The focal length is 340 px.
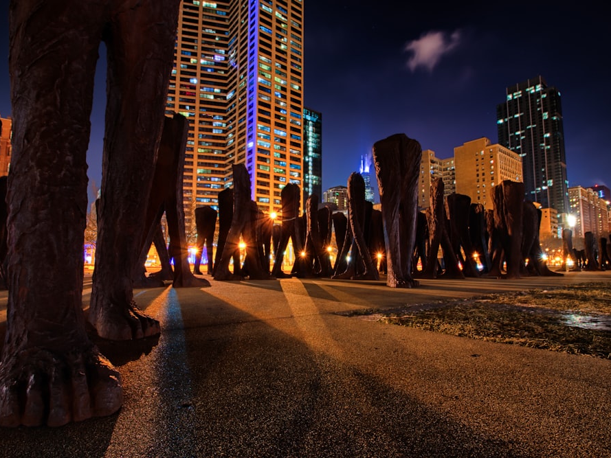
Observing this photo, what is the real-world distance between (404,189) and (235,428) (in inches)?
376

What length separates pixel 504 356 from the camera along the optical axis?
236 cm

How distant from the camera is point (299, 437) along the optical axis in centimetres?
121

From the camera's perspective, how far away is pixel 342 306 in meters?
4.99

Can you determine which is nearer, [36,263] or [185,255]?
[36,263]

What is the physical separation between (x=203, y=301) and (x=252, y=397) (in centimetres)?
423

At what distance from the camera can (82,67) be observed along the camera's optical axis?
1.75 meters

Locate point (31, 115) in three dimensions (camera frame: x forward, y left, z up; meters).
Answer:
(1.63, 1.33, 0.55)

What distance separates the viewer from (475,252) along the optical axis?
61.0 feet

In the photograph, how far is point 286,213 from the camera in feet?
47.5

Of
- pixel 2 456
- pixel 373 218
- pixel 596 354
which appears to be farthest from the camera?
pixel 373 218

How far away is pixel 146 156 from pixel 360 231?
9.41 metres

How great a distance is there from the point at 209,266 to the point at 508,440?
18.5 m

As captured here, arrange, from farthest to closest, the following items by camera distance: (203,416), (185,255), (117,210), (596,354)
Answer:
(185,255)
(117,210)
(596,354)
(203,416)

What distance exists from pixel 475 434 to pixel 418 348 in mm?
1301

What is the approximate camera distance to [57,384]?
1379mm

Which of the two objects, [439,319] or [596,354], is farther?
[439,319]

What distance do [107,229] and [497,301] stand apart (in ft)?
19.4

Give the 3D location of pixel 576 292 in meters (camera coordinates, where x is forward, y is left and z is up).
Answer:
(7.97, -6.17, -1.44)

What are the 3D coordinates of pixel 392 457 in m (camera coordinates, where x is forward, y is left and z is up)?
(1.09, -0.27, -0.72)

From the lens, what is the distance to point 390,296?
6.70m

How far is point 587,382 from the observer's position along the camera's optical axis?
1844 millimetres

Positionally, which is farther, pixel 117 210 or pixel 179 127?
pixel 179 127
